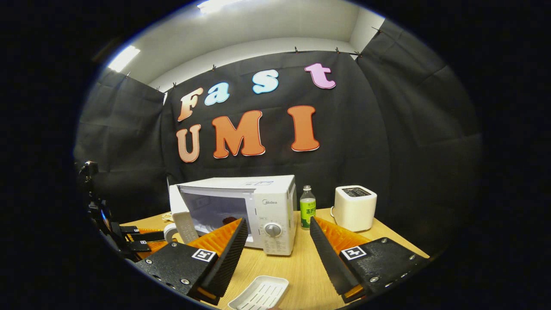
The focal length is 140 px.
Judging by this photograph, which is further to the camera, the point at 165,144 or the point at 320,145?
the point at 165,144

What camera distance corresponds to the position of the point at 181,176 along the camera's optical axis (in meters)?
0.895

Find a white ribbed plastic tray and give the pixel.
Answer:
[259, 294]

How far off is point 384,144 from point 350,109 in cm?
31.9

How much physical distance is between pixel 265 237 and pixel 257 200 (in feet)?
0.391

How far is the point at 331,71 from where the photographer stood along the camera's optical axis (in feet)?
2.331

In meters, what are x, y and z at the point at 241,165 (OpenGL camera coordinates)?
(-0.215, -0.046, -0.800)

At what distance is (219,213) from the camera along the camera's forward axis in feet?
1.894

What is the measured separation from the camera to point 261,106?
0.777 meters

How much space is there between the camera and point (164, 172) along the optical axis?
908 mm

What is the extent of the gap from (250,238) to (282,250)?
11.7 centimetres

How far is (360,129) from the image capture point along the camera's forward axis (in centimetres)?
67.8

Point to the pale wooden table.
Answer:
(301,271)

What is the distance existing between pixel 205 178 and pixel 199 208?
39.0 centimetres

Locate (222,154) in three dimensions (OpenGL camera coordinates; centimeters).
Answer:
(-34.7, 2.9, -82.0)

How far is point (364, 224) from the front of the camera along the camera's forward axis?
13.16 inches

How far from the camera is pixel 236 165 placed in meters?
0.806

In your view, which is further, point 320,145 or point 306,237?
point 320,145
